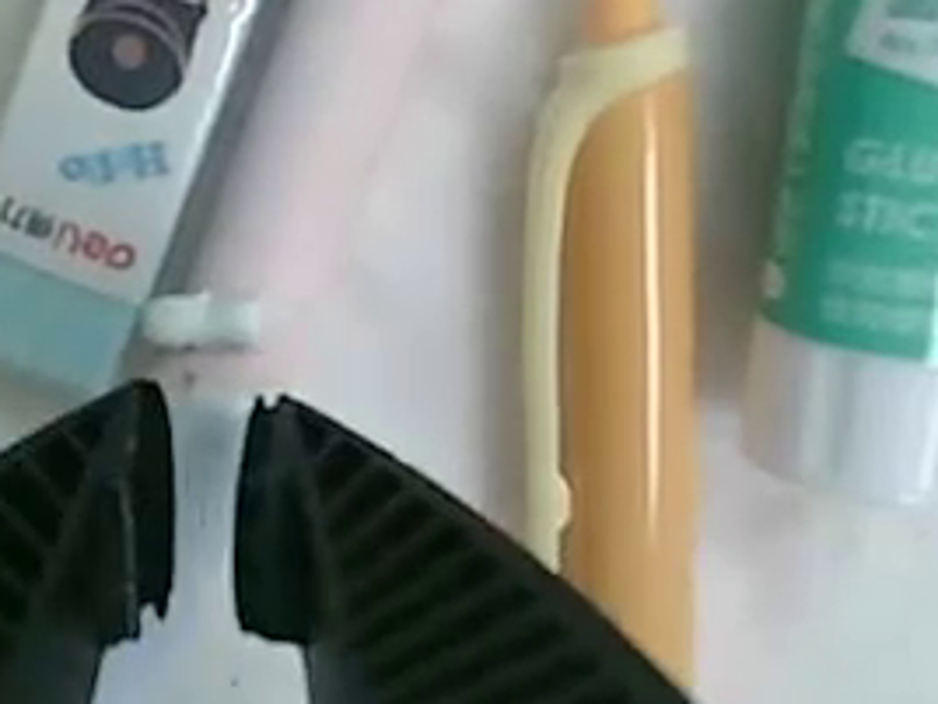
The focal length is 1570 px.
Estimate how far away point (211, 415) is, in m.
0.14
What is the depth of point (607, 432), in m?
0.14
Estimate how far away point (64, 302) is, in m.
0.13
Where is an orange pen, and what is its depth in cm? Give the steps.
Position in the image: (607, 348)
Edge pixels: (525, 295), (690, 293)
Size in the image = √((690 - 525)² + (295 - 293)²) = 165 px
Real size ≈ 1.4 cm
Distance from the camera = focal length · real size / size in the image = 1570 · 1.4 / 165 = 13.3 cm
